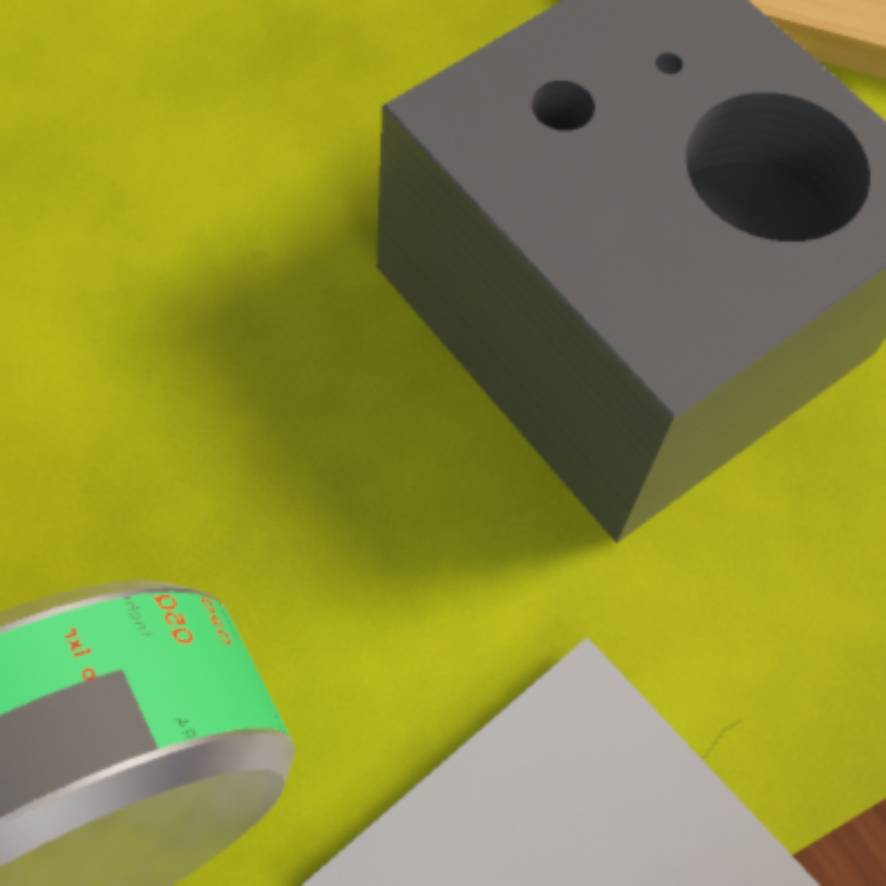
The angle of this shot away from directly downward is 25°.
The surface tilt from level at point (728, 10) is 0°.
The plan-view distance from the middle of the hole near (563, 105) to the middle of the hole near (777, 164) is 4 centimeters.
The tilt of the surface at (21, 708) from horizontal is 8°.
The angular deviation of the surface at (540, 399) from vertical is 0°.
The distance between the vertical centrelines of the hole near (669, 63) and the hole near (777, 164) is 3 centimeters.
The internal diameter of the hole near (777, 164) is 4 centimeters.
